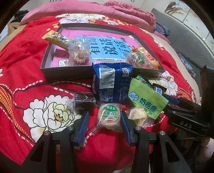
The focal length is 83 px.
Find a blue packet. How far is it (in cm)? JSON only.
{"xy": [112, 85], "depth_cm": 11.8}
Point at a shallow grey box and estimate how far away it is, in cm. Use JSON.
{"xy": [64, 72], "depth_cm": 11.5}
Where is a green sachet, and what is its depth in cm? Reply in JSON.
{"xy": [147, 100], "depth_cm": 13.7}
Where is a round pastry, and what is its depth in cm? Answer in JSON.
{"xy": [109, 117], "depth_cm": 10.2}
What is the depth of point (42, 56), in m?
0.14
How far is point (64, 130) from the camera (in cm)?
6.9
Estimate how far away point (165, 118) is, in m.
0.15
